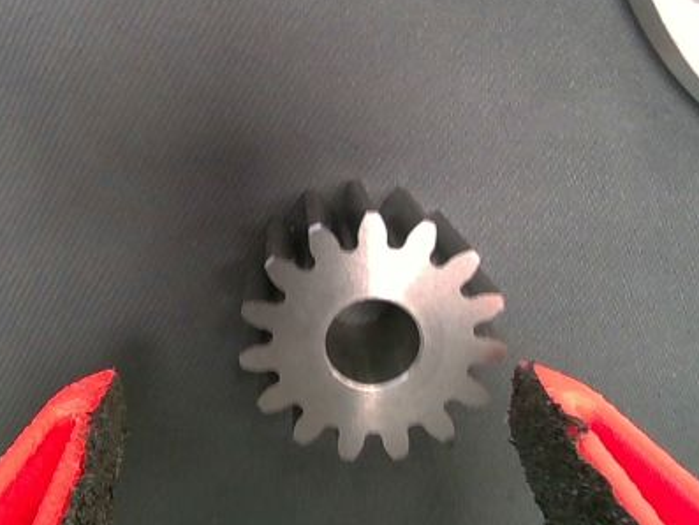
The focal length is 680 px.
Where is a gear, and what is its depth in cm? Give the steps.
Position in the image: (356, 289)
Endpoints: (337, 430), (409, 229)
Apparent size = sqrt((409 - 337)^2 + (430 - 229)^2) = 214 px
True size: about 3.4 cm
Distance = focal length * true size / apparent size = 680 * 3.4 / 214 = 10.8 cm
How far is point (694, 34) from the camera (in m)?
0.105
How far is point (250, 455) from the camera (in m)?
0.139
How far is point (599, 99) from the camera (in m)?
0.116
